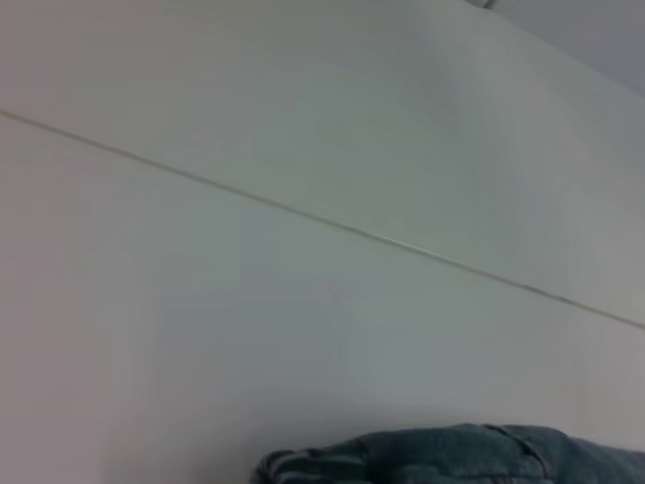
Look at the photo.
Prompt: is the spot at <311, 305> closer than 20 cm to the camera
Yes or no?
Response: no

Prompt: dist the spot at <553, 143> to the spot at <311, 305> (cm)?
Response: The distance is about 45.3 cm.

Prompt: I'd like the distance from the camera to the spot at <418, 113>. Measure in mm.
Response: Roughly 561 mm from the viewpoint.

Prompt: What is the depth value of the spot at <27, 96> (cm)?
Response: Approximately 31.9 cm.

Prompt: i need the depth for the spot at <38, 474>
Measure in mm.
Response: I'd say 207 mm.

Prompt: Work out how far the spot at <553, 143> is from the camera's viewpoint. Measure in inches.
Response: 27.3 in or so.

